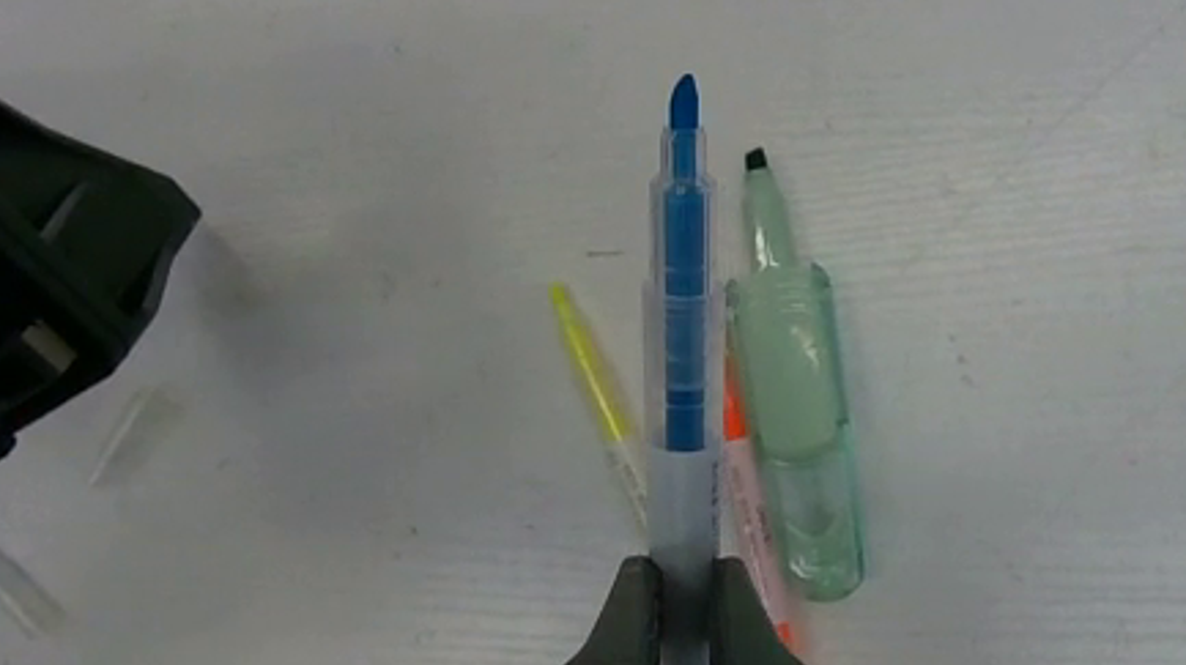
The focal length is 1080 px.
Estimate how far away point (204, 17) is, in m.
0.30
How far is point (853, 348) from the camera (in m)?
0.28
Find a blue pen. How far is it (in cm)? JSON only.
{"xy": [683, 291], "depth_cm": 12.7}
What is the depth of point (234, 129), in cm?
30.4
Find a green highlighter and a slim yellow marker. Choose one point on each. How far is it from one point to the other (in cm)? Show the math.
Green highlighter: pixel (779, 305), depth ≈ 26.6 cm
Slim yellow marker: pixel (614, 420), depth ≈ 28.7 cm
Gap across the image ≈ 5.1 cm
Depth gap = 28.7 - 26.6 = 2.1 cm
Straight-line distance = √(gap across the image² + depth gap²) = √(5.1² + 2.1²) = 5.5 cm
